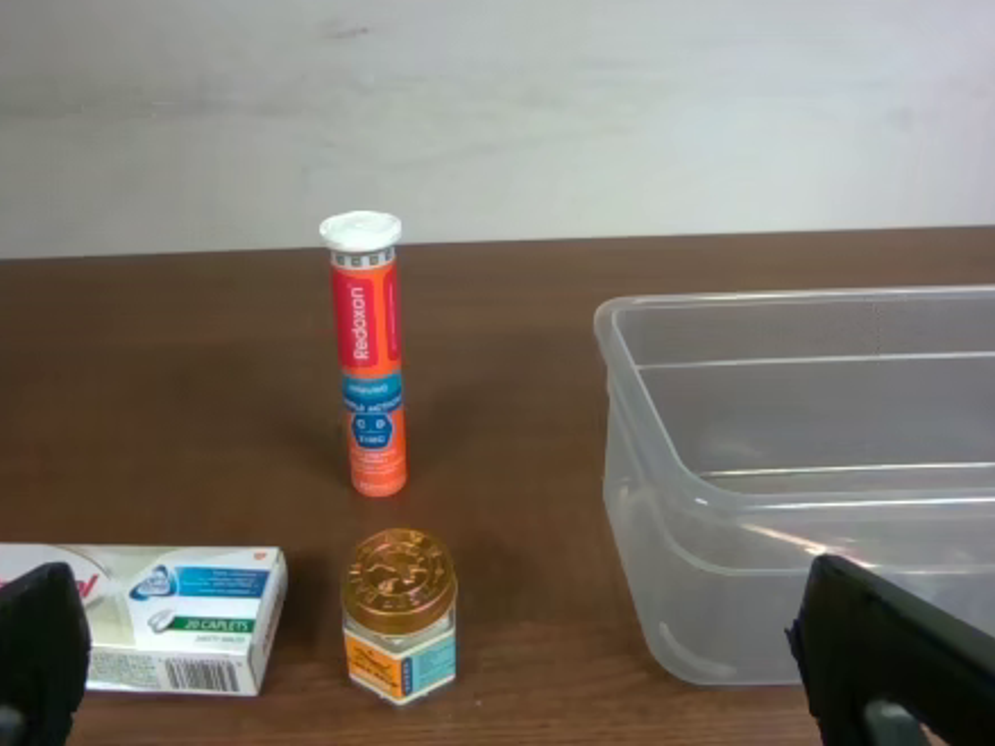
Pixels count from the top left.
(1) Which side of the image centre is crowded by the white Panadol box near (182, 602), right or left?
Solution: left
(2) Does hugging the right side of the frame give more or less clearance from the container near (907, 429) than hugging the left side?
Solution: less
